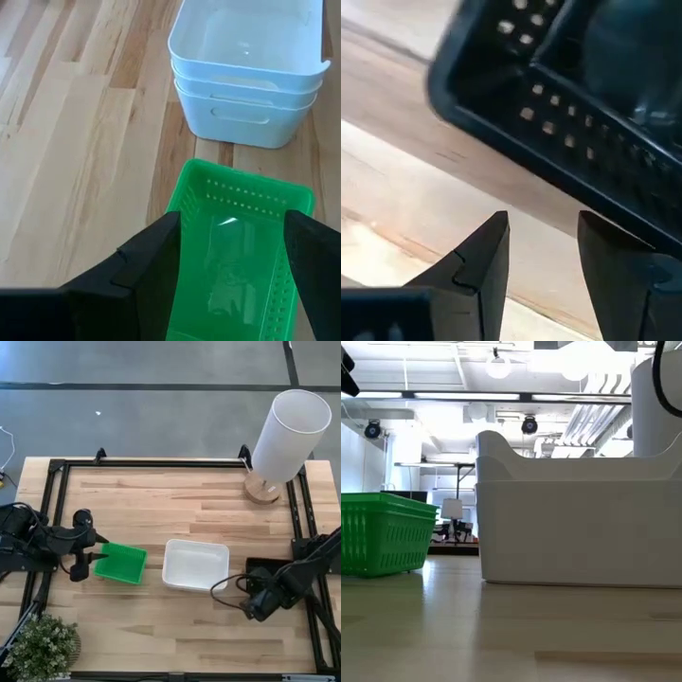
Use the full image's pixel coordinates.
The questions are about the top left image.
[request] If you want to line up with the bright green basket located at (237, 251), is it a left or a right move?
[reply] Right.
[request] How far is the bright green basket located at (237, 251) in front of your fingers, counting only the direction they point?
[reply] About 16 cm.
